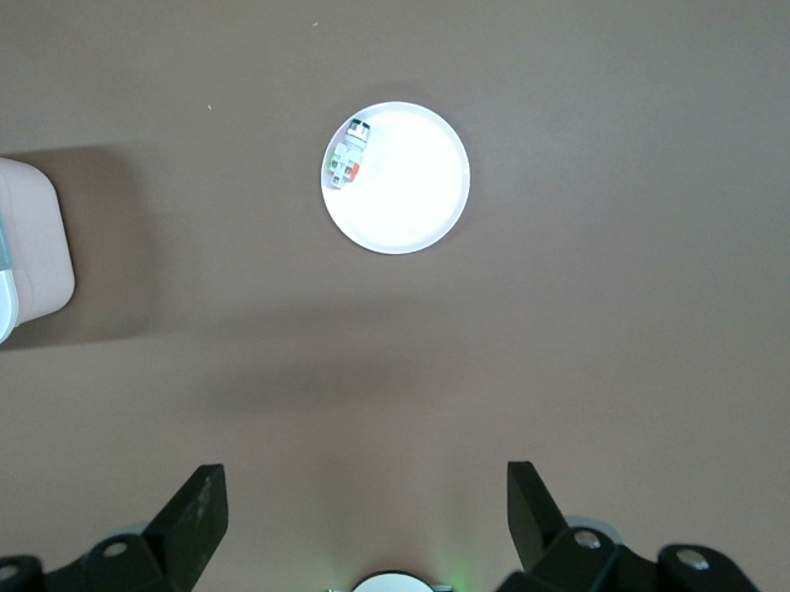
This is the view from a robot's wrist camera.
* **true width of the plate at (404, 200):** 18.4 centimetres
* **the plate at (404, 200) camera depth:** 60.7 centimetres
